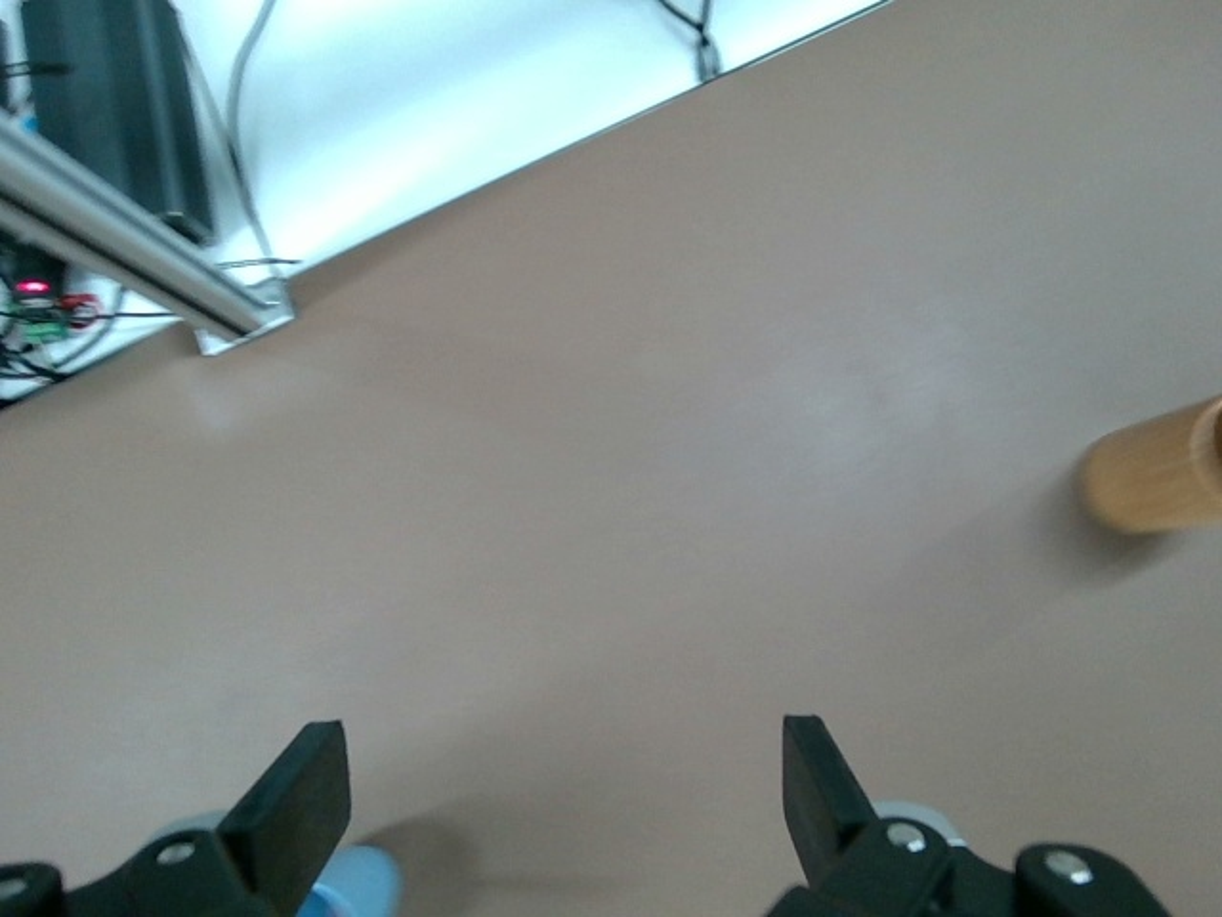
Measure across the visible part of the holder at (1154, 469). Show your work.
Real size ≈ 7.8 cm
Edge pixels: (1145, 421), (1163, 531)
Size in the image = √((1163 - 1145)² + (531 - 421)²) = 111 px
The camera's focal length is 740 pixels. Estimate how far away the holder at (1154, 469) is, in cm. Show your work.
Distance from the camera = focal length · real size / size in the image = 740 · 7.8 / 111 = 52.0 cm
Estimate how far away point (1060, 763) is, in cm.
52.7
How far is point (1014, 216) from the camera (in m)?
0.587
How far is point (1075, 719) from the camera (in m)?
0.530
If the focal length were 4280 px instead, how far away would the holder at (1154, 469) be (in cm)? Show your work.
Distance from the camera = focal length · real size / size in the image = 4280 · 7.8 / 111 = 300.8 cm
